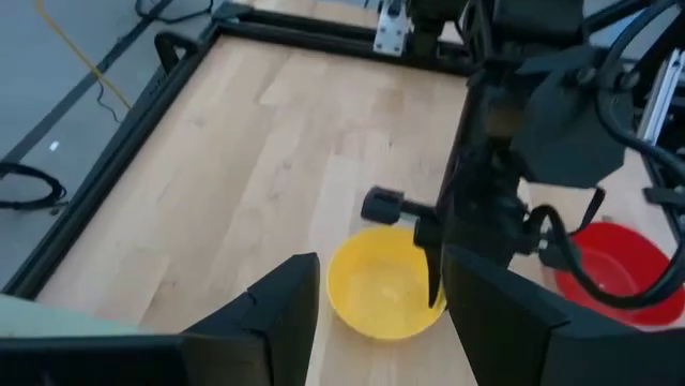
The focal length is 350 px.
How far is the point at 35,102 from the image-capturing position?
1.691m

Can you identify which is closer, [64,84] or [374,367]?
[374,367]

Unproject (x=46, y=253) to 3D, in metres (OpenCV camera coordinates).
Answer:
(-0.317, 0.061, 0.363)

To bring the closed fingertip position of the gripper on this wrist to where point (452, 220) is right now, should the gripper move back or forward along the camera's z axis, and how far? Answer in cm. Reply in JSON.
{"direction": "forward", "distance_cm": 13.7}

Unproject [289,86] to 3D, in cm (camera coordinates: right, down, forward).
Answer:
(-9.1, -17.9, 56.4)

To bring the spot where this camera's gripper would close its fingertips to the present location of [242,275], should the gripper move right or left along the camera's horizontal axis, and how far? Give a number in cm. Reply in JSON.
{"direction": "left", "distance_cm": 12.4}

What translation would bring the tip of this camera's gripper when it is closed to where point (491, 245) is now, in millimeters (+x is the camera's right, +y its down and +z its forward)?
(87, 13, 119)

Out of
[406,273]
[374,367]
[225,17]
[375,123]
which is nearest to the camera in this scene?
[374,367]

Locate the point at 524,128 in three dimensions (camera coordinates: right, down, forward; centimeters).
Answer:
(9.6, -3.7, 18.5)

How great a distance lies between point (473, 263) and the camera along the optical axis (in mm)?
90

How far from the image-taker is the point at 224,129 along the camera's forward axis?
500 millimetres

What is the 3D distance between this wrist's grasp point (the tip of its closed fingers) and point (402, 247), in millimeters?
284

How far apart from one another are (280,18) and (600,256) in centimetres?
63.7

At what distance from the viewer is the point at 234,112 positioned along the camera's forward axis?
1.710 feet

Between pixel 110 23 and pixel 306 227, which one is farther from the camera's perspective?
pixel 110 23

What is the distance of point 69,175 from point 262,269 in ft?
5.067

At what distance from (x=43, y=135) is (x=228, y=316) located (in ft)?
6.781

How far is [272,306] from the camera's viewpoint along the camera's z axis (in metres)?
0.068

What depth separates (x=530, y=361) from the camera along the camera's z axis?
0.063m

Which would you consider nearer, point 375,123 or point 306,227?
point 306,227

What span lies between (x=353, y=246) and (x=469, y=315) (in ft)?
0.961

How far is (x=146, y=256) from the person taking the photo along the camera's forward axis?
0.386 metres

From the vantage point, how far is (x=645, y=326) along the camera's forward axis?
35.0 centimetres

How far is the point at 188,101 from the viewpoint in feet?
1.729

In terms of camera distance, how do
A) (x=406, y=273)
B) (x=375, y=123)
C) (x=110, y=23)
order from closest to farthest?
(x=406, y=273) → (x=375, y=123) → (x=110, y=23)

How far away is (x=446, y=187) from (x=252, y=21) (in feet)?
1.807
